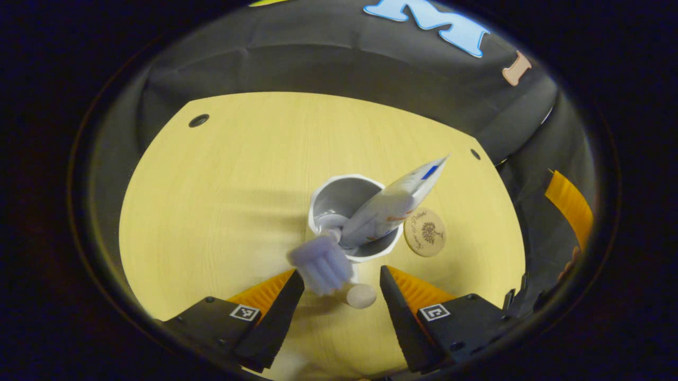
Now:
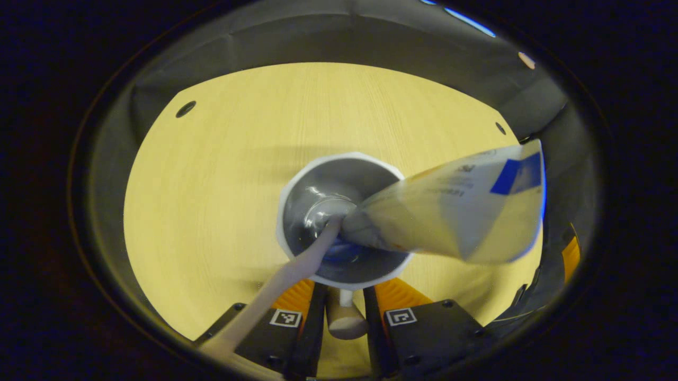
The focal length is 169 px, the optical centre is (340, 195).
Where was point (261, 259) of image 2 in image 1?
[263, 262]
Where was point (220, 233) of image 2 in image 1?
[224, 237]
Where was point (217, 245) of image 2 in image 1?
[220, 248]
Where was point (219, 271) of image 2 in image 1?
[219, 273]
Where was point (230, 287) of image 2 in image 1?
[228, 289]
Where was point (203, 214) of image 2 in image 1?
[208, 218]
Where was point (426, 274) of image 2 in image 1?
hidden
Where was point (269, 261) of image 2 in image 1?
[272, 264]
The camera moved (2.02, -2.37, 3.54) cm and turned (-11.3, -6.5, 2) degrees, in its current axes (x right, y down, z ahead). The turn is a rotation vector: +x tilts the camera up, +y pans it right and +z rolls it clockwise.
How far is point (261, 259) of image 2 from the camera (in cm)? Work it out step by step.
In image 1: (263, 262)
Lens distortion: too large to triangulate
Depth by eye ~ 16.1 cm
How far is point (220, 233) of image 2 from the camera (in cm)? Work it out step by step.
In image 1: (224, 237)
Lens distortion: too large to triangulate
Depth by eye ~ 16.3 cm
